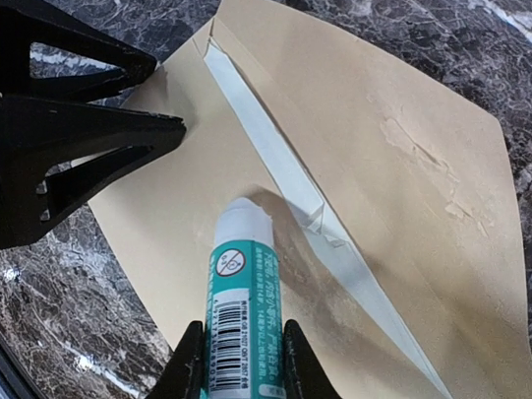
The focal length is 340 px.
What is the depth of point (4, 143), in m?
0.070
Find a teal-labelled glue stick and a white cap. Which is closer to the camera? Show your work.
Teal-labelled glue stick: at (243, 352), depth ≈ 7.4 cm
White cap: at (243, 221), depth ≈ 11.1 cm
Comparison: 7.4 < 11.1
Answer: teal-labelled glue stick
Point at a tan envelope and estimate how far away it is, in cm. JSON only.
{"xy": [406, 160], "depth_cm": 11.2}
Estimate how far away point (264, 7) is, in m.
0.141
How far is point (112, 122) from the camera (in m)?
0.104
